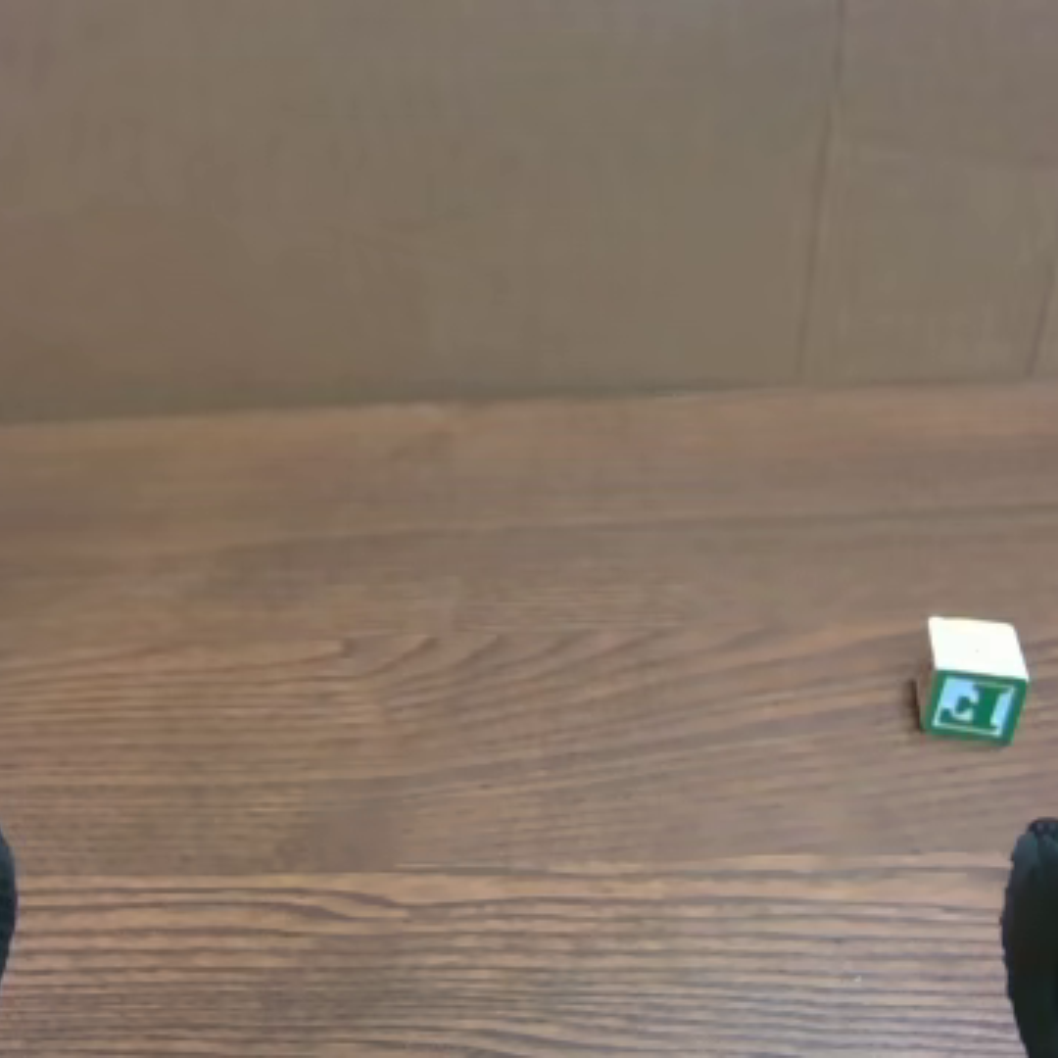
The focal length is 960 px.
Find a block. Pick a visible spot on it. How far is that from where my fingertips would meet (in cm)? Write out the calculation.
Where the fingertips would meet: pixel (490, 869), depth ≈ 9.5 cm
Block: pixel (977, 680), depth ≈ 32.1 cm
Ahead = object depth - fingertip depth = 32.1 - 9.5 = 22.6 cm
Right of the fingertips ≈ 16.2 cm
Down from the fingertips ≈ 1.7 cm
Total distance = sqrt(ahead^2 + right^2 + down^2) = sqrt(22.6^2 + 16.2^2 + 1.7^2) = 27.9 cm
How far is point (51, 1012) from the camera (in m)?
0.262
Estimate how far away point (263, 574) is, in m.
0.451
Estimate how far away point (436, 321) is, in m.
0.611
